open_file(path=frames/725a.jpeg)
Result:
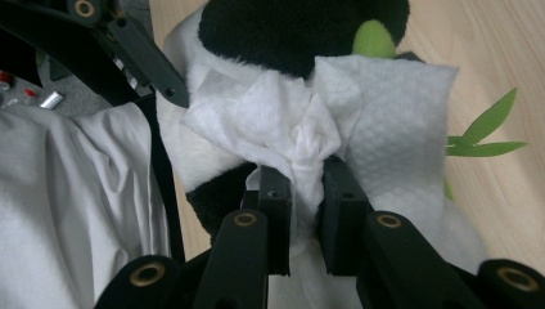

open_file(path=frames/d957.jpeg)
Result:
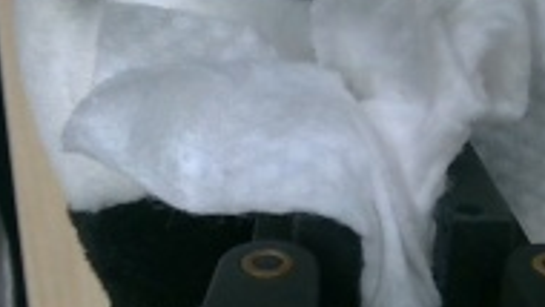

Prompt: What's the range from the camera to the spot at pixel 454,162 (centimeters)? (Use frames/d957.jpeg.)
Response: The spot at pixel 454,162 is at a depth of 8.8 cm.

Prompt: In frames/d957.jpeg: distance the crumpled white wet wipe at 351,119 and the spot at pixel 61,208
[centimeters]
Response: The crumpled white wet wipe at 351,119 and the spot at pixel 61,208 are 19.3 cm apart.

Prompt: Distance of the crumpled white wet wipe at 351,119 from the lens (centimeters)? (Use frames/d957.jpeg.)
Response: The camera is separated from the crumpled white wet wipe at 351,119 by 8.5 cm.

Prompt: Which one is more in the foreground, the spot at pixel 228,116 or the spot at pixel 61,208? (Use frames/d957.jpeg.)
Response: Looking at the spot at pixel 228,116 and the spot at pixel 61,208, what sits nearer the lens is the spot at pixel 228,116.

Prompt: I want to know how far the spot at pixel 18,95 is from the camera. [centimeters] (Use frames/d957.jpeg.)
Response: As far as I can tell, the spot at pixel 18,95 is 26.4 cm from the camera.

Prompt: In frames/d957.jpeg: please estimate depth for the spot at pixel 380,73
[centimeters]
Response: The scene depth at the spot at pixel 380,73 is 8.7 cm.

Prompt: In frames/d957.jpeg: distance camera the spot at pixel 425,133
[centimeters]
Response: Relative to the camera, the spot at pixel 425,133 sits at a depth of 8.5 cm.

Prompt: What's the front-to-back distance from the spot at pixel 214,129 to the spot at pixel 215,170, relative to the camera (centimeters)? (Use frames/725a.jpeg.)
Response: The depth offset of the spot at pixel 215,170 relative to the spot at pixel 214,129 is 2.3 cm.

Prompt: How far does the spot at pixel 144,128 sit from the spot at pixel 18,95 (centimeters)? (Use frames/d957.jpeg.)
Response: From the spot at pixel 18,95 to the spot at pixel 144,128 it is 19.4 cm.

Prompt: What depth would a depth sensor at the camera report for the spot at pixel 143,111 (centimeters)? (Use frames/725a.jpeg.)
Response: From where the picture was taken, the spot at pixel 143,111 is about 36.2 cm away.

